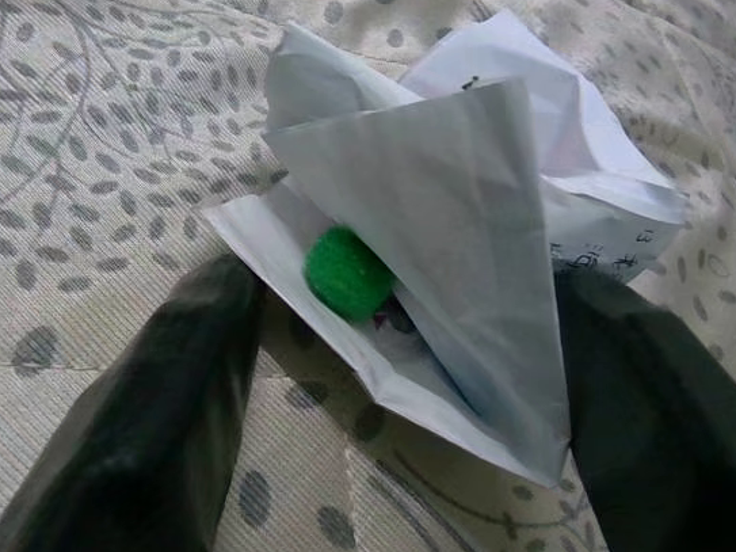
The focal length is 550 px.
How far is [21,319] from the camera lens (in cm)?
8.4

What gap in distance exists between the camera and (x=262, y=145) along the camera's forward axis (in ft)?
0.39

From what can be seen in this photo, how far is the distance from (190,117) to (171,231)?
29mm

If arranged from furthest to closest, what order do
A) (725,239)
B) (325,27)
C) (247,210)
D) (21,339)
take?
1. (725,239)
2. (325,27)
3. (247,210)
4. (21,339)

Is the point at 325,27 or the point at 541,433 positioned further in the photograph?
the point at 325,27

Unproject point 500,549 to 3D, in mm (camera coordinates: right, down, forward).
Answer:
(23, 48, 100)

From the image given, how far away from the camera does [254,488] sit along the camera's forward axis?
8.6 centimetres

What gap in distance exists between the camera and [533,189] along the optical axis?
74 mm

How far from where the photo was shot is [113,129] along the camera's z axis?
0.350ft

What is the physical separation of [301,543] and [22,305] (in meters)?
0.06

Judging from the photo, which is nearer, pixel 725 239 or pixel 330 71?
pixel 330 71

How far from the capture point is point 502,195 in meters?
0.08

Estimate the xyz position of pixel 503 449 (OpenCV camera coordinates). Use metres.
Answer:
(0.023, 0.029, 0.095)

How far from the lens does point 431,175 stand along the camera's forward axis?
0.268 ft

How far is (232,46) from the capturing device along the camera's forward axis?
0.13 m

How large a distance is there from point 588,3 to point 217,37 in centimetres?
16.6

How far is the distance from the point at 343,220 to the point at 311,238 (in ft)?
0.04

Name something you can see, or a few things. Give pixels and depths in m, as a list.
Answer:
- small green fuzzy ball (347, 270): 0.100 m
- crumpled white paper (461, 209): 0.081 m
